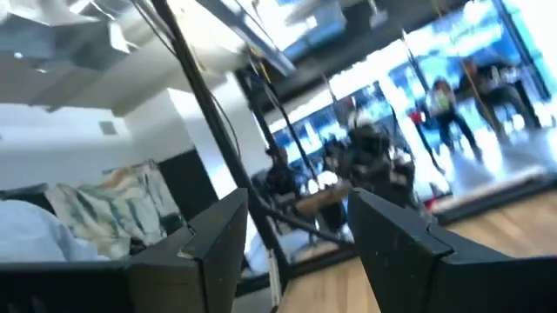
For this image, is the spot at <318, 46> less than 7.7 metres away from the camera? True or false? true
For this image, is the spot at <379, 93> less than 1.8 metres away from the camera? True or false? false
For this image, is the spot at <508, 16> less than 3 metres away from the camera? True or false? false
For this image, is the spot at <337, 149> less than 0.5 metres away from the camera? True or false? false
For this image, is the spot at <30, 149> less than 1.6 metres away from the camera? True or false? false
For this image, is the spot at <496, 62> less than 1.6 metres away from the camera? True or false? false
